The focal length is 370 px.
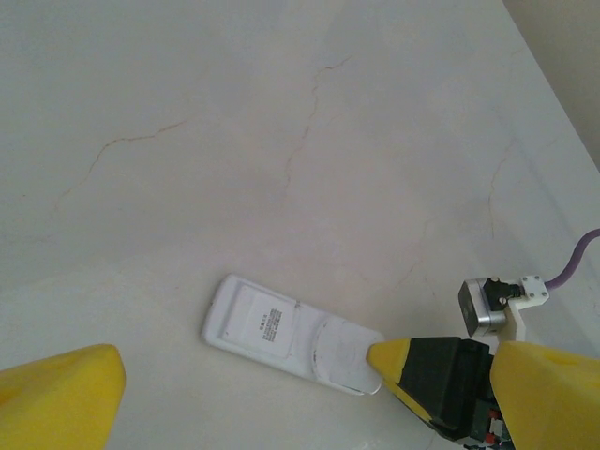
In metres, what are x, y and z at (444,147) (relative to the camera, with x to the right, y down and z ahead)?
(0.181, -0.096, 0.461)

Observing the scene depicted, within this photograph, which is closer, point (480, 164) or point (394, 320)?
point (394, 320)

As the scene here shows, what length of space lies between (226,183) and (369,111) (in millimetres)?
202

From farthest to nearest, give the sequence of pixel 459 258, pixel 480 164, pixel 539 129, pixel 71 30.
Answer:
1. pixel 539 129
2. pixel 480 164
3. pixel 459 258
4. pixel 71 30

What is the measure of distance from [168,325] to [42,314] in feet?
0.264

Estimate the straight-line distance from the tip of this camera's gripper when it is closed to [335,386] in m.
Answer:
0.221

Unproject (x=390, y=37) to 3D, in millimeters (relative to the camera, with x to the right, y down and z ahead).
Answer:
(120, -250, 490)

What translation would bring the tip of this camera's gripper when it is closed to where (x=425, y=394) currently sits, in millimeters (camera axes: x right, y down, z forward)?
(84, 82, 159)

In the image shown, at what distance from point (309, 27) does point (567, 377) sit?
17.72 inches

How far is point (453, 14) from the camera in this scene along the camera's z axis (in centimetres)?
57.5

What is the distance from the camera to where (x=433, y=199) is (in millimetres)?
423

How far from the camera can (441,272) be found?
15.42 inches

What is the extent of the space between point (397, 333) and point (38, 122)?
0.350m

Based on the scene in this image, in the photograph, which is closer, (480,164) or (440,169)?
(440,169)

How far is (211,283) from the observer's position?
0.293 m

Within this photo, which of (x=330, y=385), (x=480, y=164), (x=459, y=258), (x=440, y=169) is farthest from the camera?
(x=480, y=164)

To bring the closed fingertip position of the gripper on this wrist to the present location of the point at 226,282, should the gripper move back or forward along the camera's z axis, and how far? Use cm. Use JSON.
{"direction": "forward", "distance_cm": 19.4}

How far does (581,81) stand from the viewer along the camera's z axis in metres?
0.650

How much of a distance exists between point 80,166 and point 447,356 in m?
0.307

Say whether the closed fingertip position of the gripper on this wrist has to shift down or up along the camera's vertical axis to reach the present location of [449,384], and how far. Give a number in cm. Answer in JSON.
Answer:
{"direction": "down", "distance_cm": 7.4}

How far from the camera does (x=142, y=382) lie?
25.2 centimetres

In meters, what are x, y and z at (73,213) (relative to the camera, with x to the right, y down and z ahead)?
(-0.167, -0.008, 0.269)

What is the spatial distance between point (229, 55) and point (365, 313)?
0.943 feet

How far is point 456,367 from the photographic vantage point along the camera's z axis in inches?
10.06

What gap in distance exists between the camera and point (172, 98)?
0.331 m

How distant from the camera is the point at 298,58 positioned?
16.15 inches

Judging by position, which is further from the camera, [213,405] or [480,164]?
[480,164]
